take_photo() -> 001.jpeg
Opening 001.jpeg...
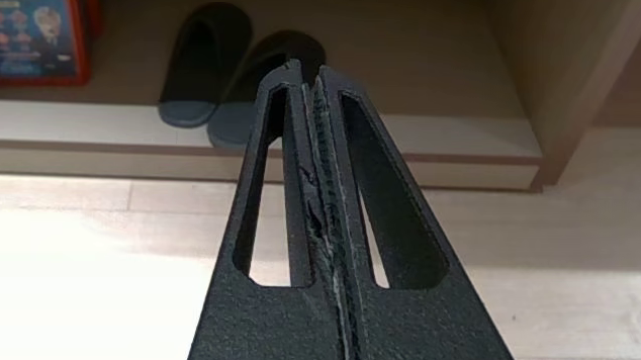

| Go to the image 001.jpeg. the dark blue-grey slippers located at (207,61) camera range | 960 mm |
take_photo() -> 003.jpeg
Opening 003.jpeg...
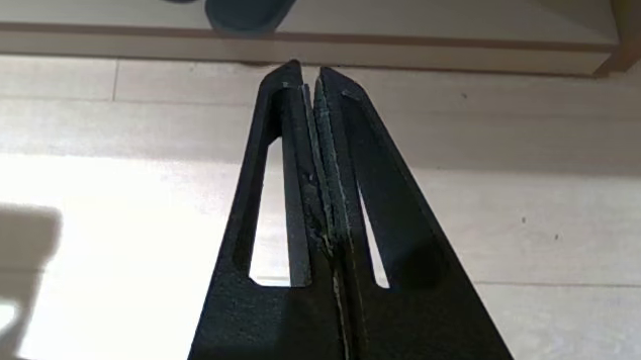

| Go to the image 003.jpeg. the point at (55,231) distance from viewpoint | 684 mm |
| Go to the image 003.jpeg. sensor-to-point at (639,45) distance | 748 mm |
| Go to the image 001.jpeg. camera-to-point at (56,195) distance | 890 mm |
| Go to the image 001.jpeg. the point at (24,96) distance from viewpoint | 895 mm |
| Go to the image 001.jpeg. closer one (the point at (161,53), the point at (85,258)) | The point at (85,258) |
